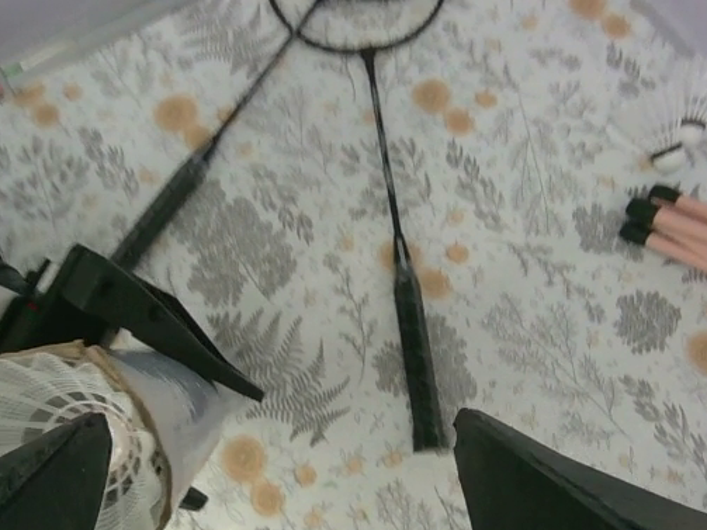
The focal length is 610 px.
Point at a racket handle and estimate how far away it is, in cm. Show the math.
Location: (429, 439)
Endpoints: (407, 266), (430, 449)
Size in pixels = √((430 − 407)² + (449 − 266)²) = 184 px
Physical size ≈ 16.6 cm
Depth = focal length × physical size ÷ size in pixels = 610 × 16.6 ÷ 184 = 55.0 cm
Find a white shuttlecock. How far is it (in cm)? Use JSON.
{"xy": [706, 73], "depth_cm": 56.0}
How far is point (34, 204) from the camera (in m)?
0.621
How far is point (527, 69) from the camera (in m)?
0.624
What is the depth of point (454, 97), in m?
0.622
